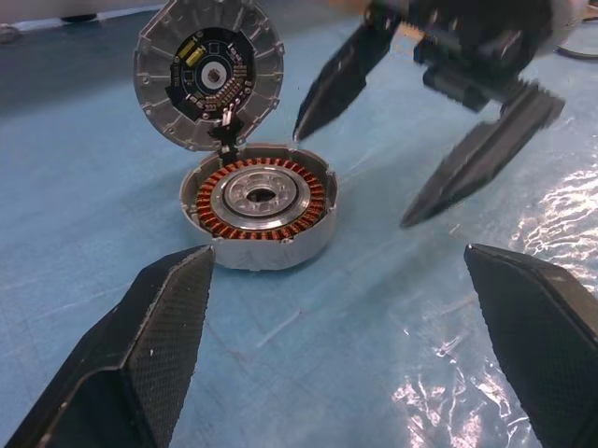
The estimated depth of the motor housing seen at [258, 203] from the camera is 215 millimeters.
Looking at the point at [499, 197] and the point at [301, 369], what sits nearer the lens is the point at [301, 369].
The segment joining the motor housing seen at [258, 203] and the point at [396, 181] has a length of 109 millimeters.
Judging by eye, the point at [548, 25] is 143 millimeters from the camera.
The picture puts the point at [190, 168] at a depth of 280 millimeters.
